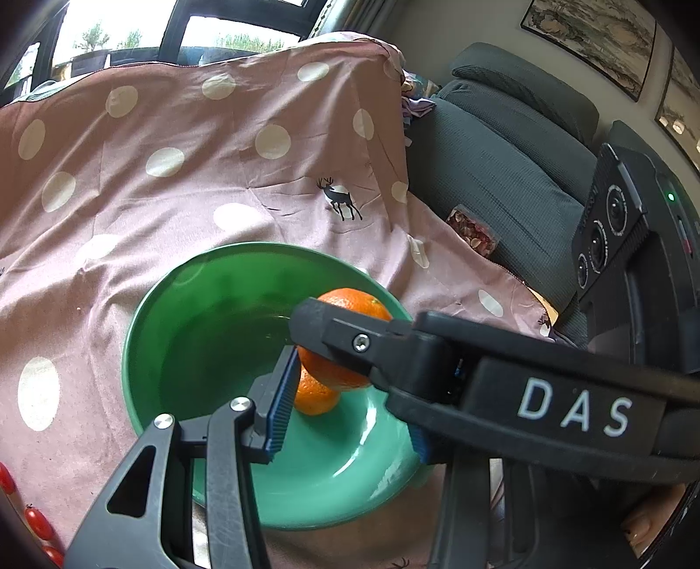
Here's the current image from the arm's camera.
Question: How far is the surface at x=413, y=71 from where the picture was taken? (Unit: inches) A rough figure will do. Tell me briefly.
Answer: Roughly 34 in.

Question: the surface at x=208, y=279 further from lens than the surface at x=215, y=485
Reply YES or NO.
Answer: YES

Question: Between the surface at x=341, y=240 and the surface at x=421, y=111, which is nearer the lens? Tell me briefly.
Answer: The surface at x=341, y=240.

Question: Guess how far the surface at x=394, y=198 is from the lens. (Unit: inches) A rough figure will do. Tell me briefly.
Answer: About 22 in.

Question: What distance is the surface at x=484, y=163 from the camera at? (Unit: inches) A rough figure will do. Tell me briefly.
Answer: 23 in or so.

